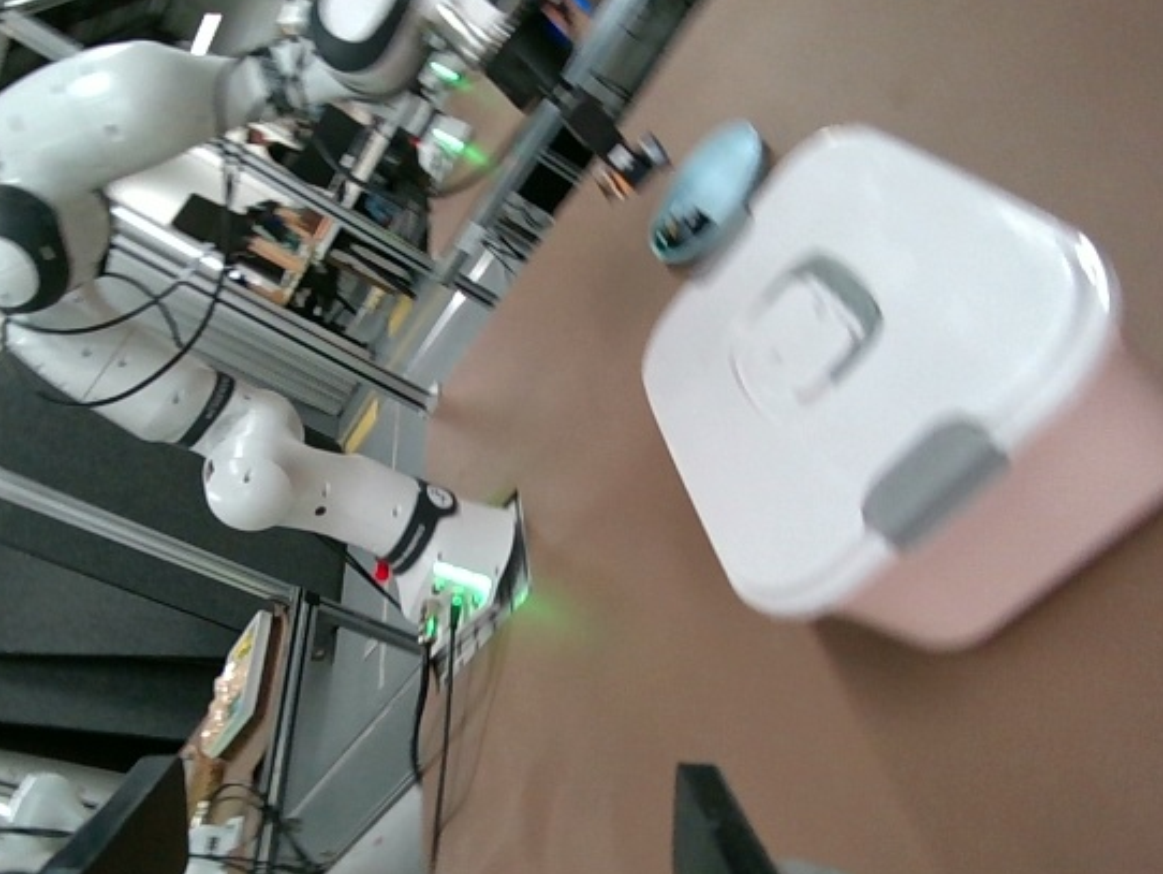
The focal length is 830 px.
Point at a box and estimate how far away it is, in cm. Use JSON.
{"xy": [895, 387], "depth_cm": 42.9}
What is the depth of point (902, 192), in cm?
48.8
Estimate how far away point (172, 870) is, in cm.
14.2
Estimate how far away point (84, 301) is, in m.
0.823
